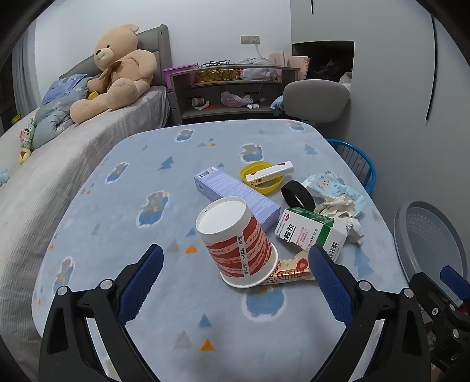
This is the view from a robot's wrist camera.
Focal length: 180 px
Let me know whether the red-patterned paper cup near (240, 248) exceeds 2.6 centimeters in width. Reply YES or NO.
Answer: YES
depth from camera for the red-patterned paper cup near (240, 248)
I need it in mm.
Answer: 158 millimeters
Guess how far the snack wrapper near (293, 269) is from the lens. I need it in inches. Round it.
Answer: 7 inches
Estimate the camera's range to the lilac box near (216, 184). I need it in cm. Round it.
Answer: 28 centimeters
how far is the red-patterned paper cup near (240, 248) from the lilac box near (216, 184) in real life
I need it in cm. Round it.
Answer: 15 centimeters
